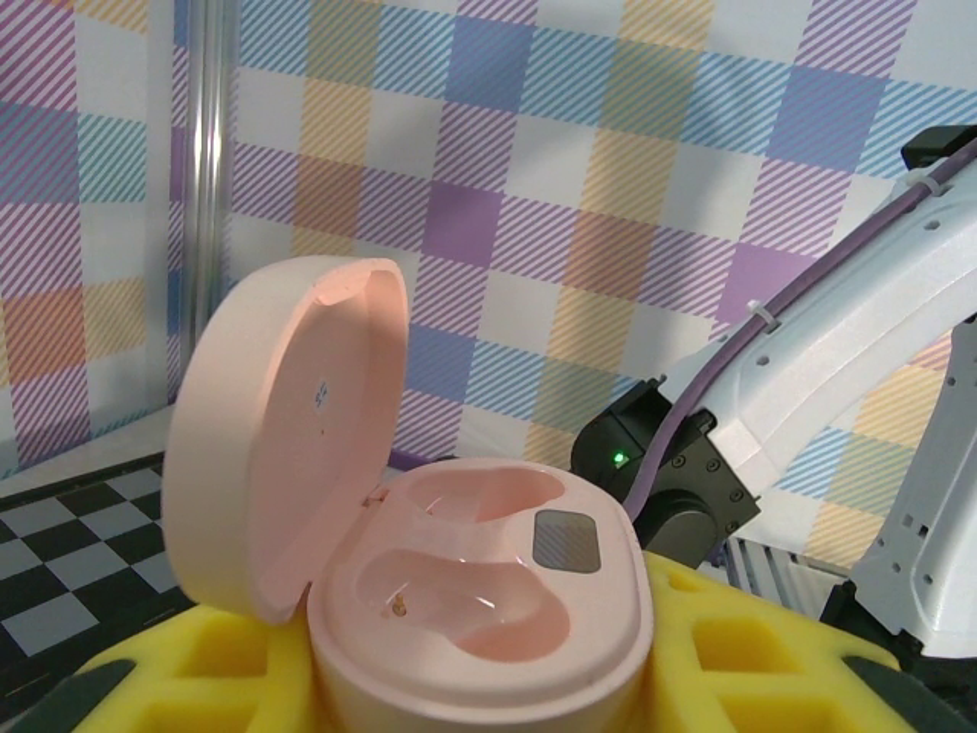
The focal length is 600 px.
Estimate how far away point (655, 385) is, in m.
0.32
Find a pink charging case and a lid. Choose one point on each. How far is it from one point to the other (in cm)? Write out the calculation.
Pink charging case: pixel (473, 591), depth ≈ 6.8 cm
Lid: pixel (283, 426), depth ≈ 6.6 cm
Gap across the image ≈ 2.8 cm
Depth gap = 6.8 - 6.6 = 0.2 cm
Distance = sqrt(gap across the image^2 + depth gap^2) = sqrt(2.8^2 + 0.2^2) = 2.8 cm
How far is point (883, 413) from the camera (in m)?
0.65
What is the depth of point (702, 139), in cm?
62.8
